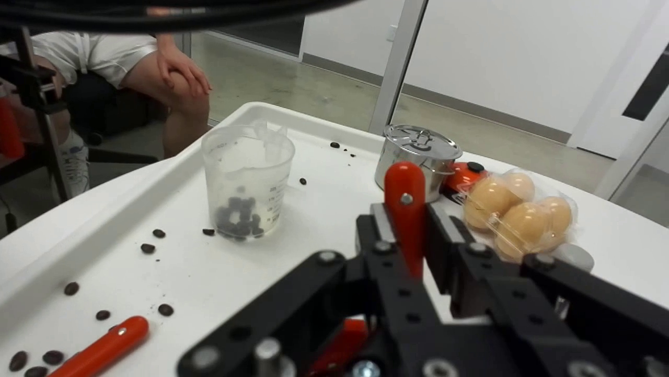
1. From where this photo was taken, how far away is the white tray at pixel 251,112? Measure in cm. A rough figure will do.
About 55 cm.
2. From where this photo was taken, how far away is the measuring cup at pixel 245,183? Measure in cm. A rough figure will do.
About 32 cm.
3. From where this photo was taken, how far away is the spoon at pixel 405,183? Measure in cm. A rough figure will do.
About 16 cm.
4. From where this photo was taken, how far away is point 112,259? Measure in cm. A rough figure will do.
About 31 cm.
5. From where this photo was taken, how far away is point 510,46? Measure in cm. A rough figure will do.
About 261 cm.
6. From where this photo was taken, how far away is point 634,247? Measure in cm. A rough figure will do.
About 50 cm.
